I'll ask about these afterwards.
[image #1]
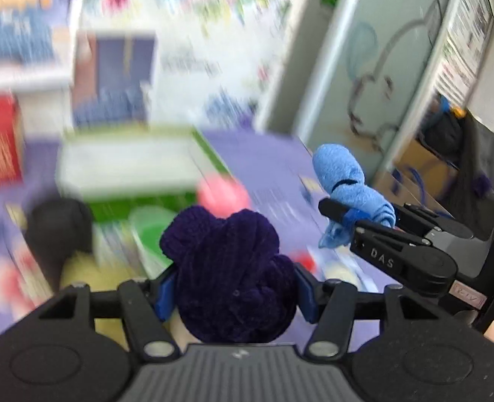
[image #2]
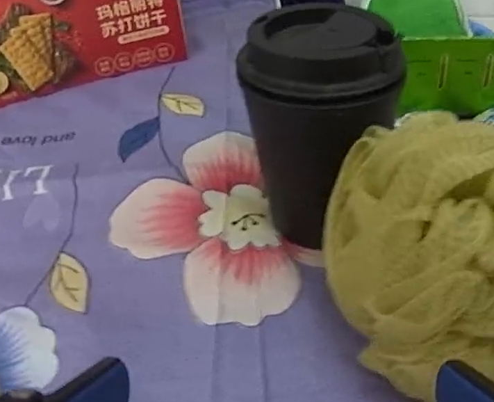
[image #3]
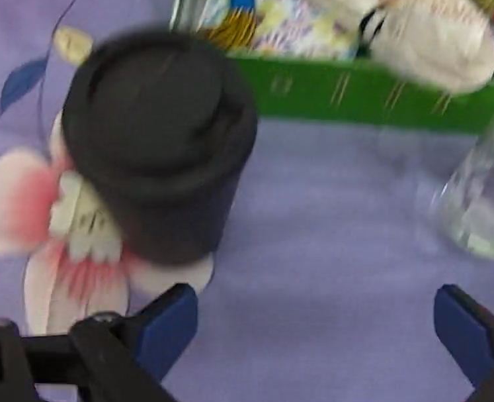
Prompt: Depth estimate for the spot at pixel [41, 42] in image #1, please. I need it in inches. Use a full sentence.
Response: The spot at pixel [41, 42] in image #1 sits 13.5 in from the camera.

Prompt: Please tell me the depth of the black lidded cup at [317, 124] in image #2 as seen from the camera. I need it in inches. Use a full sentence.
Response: From the lens, the black lidded cup at [317, 124] in image #2 is about 9.2 in away.

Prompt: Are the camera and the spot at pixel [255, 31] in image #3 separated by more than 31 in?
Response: Nope

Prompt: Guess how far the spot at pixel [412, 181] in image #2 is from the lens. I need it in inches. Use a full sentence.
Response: The spot at pixel [412, 181] in image #2 sits 7.0 in from the camera.

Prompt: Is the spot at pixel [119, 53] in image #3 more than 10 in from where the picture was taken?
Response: Nope

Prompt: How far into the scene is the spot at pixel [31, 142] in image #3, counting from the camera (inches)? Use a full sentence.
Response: The spot at pixel [31, 142] in image #3 sits 12.2 in from the camera.

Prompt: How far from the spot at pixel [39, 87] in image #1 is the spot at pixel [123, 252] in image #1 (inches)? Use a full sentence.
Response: In the real scene, the spot at pixel [123, 252] in image #1 and the spot at pixel [39, 87] in image #1 are separated by 15.2 in, point to point.

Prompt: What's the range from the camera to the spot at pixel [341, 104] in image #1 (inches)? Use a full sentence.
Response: From where the picture was taken, the spot at pixel [341, 104] in image #1 is about 35.2 in away.

